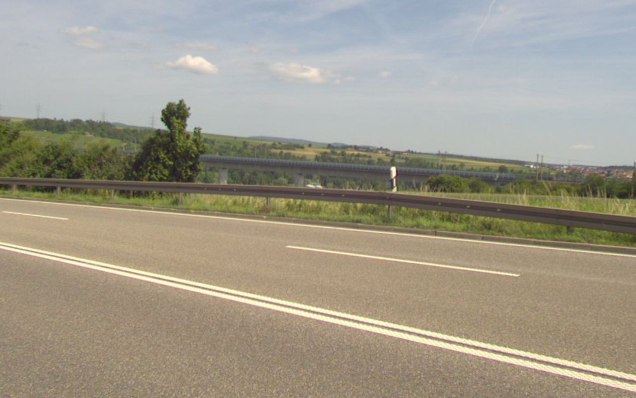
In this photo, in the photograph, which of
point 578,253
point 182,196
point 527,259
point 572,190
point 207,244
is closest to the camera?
point 527,259

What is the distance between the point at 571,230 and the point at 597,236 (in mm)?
461

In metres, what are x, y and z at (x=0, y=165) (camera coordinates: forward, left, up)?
(33.47, 18.25, 1.85)

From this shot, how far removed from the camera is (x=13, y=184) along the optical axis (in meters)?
26.3

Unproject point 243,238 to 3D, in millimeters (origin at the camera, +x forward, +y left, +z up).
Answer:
(11854, 1507, -759)

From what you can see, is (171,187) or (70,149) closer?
(171,187)

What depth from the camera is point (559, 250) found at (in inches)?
409

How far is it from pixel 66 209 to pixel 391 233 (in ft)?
42.7

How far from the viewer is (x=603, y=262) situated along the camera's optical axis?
9.10 m

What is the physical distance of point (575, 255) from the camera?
33.0 feet

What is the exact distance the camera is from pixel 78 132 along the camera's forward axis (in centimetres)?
2945

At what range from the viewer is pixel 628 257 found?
31.3ft

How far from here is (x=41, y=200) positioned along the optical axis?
23.8 m

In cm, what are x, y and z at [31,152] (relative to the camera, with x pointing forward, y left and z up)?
(3332, 1641, 259)

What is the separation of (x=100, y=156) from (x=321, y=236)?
60.6 feet

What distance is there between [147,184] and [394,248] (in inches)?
466

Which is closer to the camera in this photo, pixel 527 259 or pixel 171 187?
pixel 527 259

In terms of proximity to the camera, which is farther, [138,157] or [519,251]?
[138,157]

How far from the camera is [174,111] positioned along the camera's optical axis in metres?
23.4

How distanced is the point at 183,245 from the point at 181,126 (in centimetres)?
1314

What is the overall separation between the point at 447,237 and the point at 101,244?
6771 millimetres

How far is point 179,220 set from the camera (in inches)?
635

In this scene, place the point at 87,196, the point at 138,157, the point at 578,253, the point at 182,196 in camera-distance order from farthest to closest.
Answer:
the point at 87,196 > the point at 138,157 > the point at 182,196 > the point at 578,253
